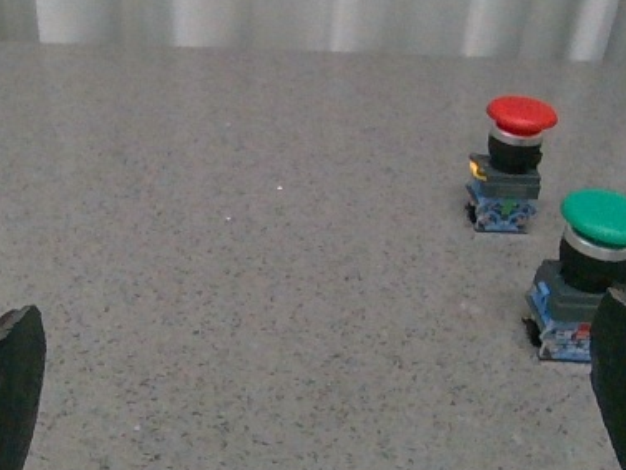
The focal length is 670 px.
From the jaws, how far left or right is the green button, in m? Digits only. Positive means right. Answer: 0.142
how far forward must the claw go to be level with the green button
In m, please. Digits only. Answer: 0.151
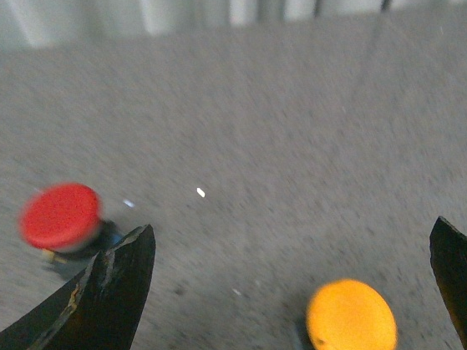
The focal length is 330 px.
From the jaws, how far left or right is the yellow button, in m? Digits only. Count right as positive. Answer: 0.029
how far forward must the claw go to be level with the yellow button
In m, please. Digits only. Answer: 0.007
